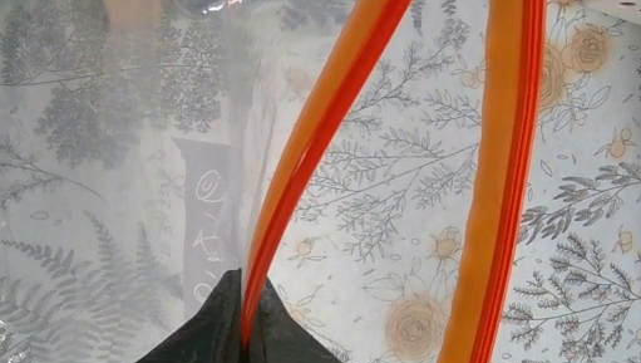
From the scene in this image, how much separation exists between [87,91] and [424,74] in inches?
7.43

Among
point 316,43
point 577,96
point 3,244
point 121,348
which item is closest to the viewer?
point 3,244

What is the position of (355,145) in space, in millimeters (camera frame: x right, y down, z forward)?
(19, -20, 314)

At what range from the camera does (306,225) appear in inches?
12.05

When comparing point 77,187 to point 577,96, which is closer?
point 77,187

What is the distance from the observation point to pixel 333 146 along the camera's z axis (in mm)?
309

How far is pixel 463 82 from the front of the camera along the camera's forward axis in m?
0.34

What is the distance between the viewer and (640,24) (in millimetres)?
371

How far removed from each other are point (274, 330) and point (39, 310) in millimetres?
213

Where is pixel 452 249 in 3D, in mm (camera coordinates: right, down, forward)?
(79, 42, 338)

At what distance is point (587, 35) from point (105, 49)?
292mm

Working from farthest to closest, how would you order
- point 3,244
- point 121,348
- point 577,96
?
point 577,96
point 121,348
point 3,244

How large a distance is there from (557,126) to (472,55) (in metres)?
0.07

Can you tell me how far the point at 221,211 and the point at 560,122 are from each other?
22.1 centimetres

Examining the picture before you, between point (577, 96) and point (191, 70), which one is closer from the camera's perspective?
point (191, 70)

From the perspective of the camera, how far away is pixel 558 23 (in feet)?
1.17

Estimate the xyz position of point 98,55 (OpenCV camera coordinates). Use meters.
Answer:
(-0.112, -0.064, 0.265)

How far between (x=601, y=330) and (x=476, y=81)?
0.627 feet

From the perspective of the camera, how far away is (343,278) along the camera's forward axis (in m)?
0.32

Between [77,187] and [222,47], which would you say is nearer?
[77,187]

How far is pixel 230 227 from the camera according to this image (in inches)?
11.44

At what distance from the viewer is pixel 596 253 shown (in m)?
0.38

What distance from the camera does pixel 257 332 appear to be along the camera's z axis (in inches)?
3.83
